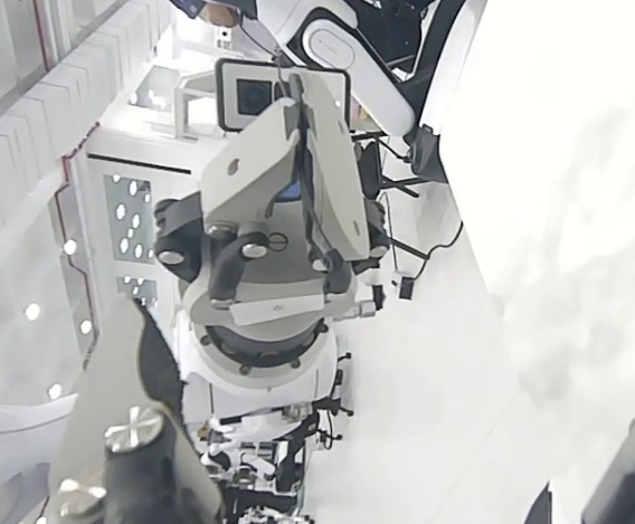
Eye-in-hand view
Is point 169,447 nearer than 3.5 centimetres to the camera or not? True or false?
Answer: false
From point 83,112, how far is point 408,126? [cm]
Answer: 404.2 centimetres
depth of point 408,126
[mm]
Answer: 1566 millimetres
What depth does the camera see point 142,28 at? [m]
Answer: 5.093 metres
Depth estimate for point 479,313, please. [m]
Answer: 1.848 metres
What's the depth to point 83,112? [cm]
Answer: 487.4 centimetres
